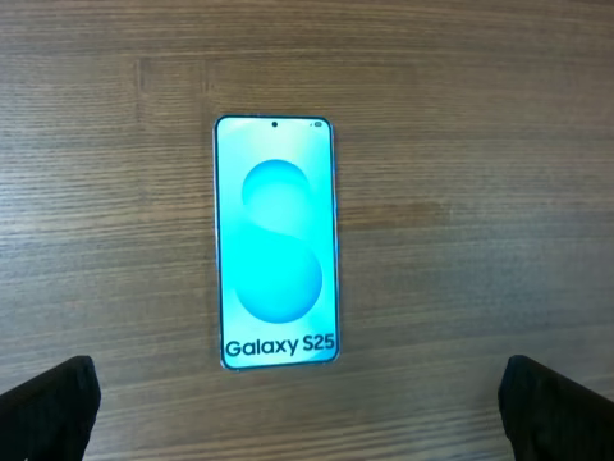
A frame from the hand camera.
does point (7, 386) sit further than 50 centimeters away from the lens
No
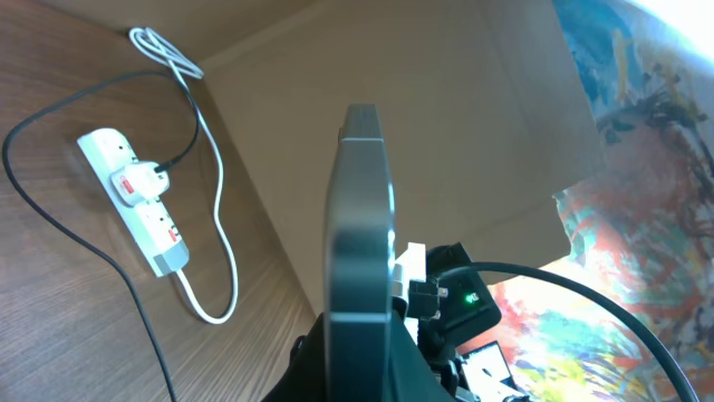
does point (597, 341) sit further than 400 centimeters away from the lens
No
